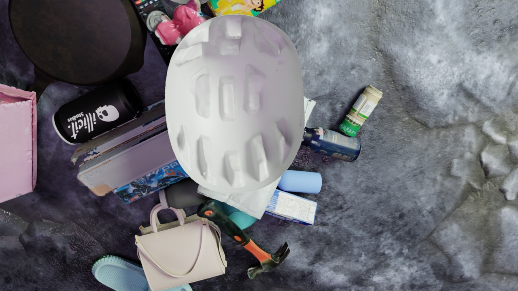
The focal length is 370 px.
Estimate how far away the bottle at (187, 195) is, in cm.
80.8
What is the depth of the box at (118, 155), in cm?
70.0
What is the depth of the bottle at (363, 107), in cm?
77.6
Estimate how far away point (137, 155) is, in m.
0.718
